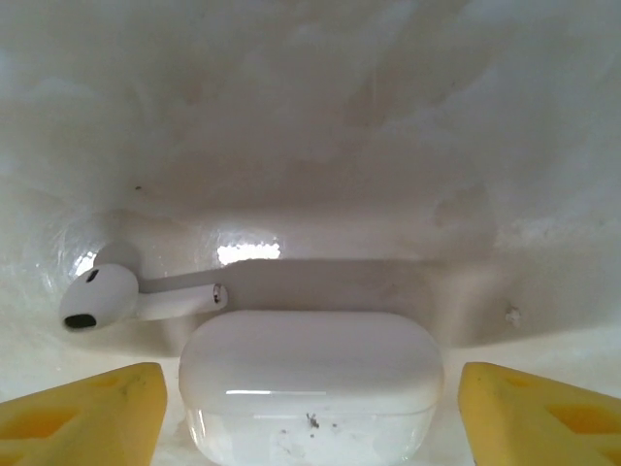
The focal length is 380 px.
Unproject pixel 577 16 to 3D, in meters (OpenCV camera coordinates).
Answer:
(0.045, -0.037, 0.064)

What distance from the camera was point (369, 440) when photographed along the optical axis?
0.083 meters

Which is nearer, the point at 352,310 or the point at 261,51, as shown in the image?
the point at 261,51

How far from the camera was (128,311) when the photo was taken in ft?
0.268

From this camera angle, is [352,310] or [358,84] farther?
[352,310]

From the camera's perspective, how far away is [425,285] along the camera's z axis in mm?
91

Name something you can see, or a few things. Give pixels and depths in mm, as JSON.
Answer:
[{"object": "closed charging case", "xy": [310, 354], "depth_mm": 78}, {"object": "earbud", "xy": [104, 296], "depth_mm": 77}]

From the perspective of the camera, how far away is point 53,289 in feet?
0.291

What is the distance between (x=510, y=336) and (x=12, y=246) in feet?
0.399

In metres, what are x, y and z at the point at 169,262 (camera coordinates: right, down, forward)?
(-0.032, 0.006, 0.086)

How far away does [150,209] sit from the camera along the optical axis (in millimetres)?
79

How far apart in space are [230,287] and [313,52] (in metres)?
0.053

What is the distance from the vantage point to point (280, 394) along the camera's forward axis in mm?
77

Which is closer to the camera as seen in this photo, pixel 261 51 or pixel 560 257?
pixel 261 51

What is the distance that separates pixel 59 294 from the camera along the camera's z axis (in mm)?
89

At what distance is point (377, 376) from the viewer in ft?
0.255

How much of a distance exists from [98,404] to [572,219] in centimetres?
10.4
